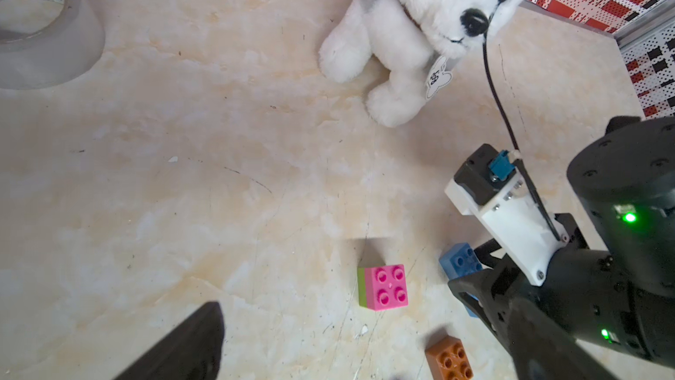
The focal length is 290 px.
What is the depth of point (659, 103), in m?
0.622
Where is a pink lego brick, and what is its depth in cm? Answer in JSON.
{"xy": [381, 281], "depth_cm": 25.1}
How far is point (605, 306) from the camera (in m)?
0.174
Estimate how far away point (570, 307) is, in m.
0.191
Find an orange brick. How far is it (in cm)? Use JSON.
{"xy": [451, 368], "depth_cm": 26.5}
